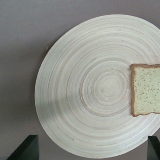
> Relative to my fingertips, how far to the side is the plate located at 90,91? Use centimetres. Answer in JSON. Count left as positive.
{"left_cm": 2.1}
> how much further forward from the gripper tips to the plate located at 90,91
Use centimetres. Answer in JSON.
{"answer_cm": 20.6}
